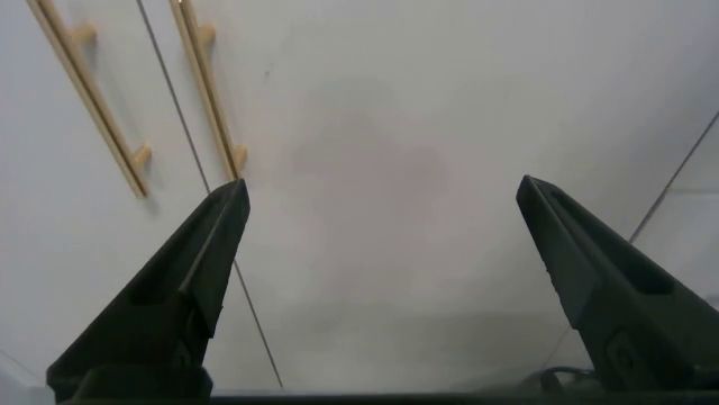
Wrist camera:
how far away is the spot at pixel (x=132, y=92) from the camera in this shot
23 centimetres.

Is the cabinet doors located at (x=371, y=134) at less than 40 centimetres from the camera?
Yes.

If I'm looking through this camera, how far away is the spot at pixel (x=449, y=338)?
47 centimetres.

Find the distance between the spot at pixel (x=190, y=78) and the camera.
23 centimetres.

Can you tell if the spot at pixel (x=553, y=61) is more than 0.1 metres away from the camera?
Yes.

